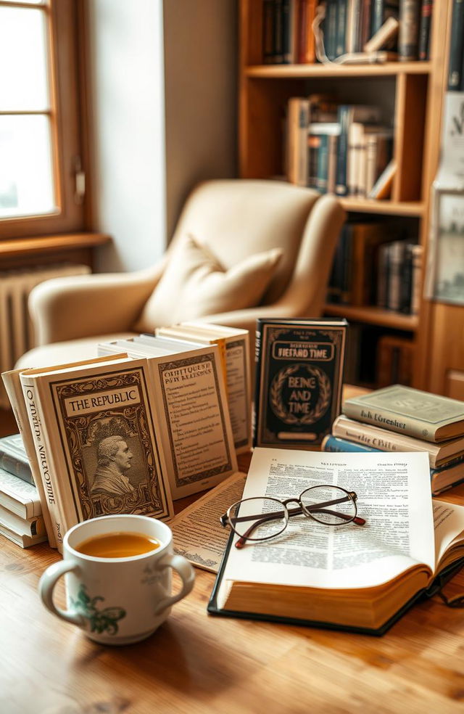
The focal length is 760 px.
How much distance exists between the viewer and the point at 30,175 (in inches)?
120

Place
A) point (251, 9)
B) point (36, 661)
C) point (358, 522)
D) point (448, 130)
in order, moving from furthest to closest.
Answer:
point (251, 9) > point (448, 130) > point (358, 522) > point (36, 661)

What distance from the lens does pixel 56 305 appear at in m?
2.37

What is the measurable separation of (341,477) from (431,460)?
0.15 metres

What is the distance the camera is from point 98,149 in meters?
3.08

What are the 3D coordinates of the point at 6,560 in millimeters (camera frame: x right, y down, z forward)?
(-276, 249, 936)

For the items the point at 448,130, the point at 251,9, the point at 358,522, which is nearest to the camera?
the point at 358,522

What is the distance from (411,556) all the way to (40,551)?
45 cm

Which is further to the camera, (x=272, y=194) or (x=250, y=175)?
(x=250, y=175)

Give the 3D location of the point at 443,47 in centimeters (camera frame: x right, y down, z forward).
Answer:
(65, -95, 235)

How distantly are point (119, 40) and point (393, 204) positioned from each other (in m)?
1.20

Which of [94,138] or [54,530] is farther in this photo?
[94,138]

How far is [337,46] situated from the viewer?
2.68 metres

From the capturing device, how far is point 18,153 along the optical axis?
3.00 m

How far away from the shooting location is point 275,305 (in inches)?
91.3

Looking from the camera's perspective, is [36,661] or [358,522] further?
[358,522]

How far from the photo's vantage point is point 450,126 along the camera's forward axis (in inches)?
93.4

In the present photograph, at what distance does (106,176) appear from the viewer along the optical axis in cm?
307

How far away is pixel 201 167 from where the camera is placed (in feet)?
9.71

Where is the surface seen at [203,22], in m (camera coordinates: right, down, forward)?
(-0.11, -1.24, 2.83)

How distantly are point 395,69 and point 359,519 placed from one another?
198 centimetres

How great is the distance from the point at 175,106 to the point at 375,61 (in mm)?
736

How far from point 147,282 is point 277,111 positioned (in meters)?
0.98
